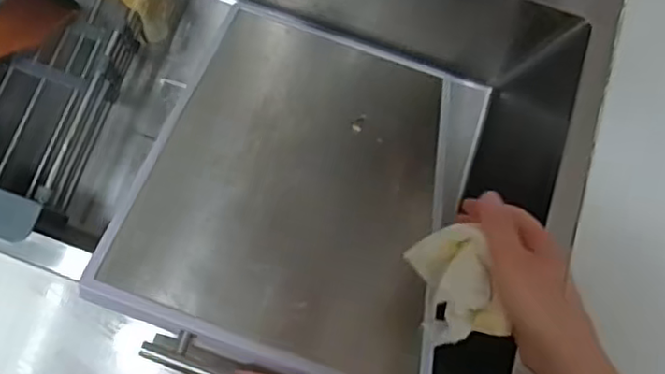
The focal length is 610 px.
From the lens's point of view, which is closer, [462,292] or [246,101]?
[462,292]

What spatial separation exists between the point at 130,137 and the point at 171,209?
0.212 metres

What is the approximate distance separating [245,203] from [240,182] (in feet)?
0.069

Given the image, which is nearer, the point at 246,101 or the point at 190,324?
the point at 190,324

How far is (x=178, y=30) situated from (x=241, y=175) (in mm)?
266

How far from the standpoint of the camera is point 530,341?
0.425 m

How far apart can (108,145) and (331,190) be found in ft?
0.936

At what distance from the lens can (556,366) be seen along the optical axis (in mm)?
408

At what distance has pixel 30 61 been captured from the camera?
56.7 centimetres

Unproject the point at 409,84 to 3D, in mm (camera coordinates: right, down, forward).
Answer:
(84, -118, 709)

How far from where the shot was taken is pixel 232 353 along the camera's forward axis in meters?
0.484

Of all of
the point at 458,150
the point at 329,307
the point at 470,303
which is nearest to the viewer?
the point at 470,303

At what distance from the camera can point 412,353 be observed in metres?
0.510

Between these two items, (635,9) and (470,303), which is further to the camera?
(635,9)

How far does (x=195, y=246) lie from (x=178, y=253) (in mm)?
17

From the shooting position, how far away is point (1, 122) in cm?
55.7

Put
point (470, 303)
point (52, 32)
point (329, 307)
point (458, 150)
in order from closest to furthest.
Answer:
1. point (470, 303)
2. point (329, 307)
3. point (52, 32)
4. point (458, 150)

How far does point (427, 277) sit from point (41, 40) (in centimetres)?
43.0

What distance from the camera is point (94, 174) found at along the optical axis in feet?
2.227

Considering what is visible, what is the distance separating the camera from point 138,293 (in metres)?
0.471

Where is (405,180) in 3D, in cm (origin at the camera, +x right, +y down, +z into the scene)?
(6.8, -0.7, 61.7)

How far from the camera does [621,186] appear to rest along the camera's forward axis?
64.3cm

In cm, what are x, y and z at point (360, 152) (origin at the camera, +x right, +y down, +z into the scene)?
(2.5, -3.5, 62.0)
